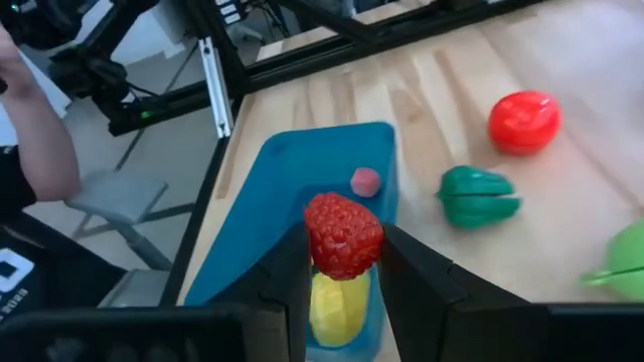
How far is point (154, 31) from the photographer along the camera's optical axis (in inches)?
135.95

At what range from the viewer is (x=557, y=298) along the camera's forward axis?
8.11 inches

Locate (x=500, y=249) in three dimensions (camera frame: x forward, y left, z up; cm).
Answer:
(23.9, -13.2, -5.1)

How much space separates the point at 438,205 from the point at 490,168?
60mm

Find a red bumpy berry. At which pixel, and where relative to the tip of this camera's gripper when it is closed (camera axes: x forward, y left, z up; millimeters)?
(343, 233), offset (-14, 4, 3)

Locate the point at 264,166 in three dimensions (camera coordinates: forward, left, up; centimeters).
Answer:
(30.7, 5.2, 1.3)

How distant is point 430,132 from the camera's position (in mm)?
348

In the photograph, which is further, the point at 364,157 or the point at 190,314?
the point at 364,157

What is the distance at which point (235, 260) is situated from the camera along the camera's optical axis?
264mm

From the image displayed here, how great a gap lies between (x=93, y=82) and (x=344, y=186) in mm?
497

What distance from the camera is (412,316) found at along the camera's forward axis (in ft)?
0.248

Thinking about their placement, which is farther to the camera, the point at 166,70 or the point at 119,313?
the point at 166,70

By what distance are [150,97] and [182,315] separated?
0.686m

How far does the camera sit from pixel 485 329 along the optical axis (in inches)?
1.90

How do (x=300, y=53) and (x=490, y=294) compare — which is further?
(x=300, y=53)

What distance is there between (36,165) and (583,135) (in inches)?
28.83

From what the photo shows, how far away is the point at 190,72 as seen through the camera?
304.1 cm

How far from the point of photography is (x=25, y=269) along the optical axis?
52.6 cm
